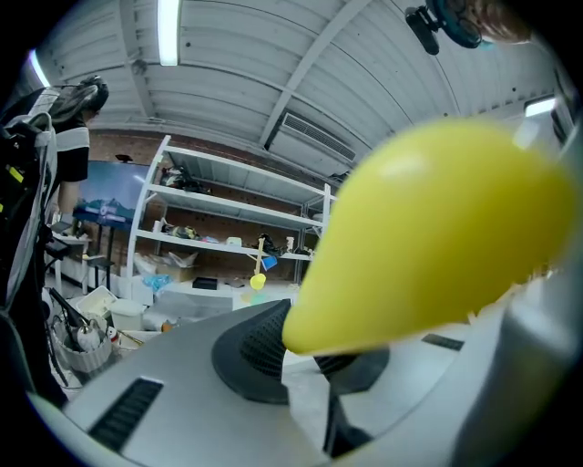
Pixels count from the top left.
The range from the camera to the spot at 169,223 is 143 centimetres.
In camera coordinates, the spot at 178,202 has a depth of 137 centimetres.
The spot at 263,211 sits 137 centimetres from the camera.
Taking depth into account, the spot at 178,202 and the spot at 221,139 are 115 centimetres apart.
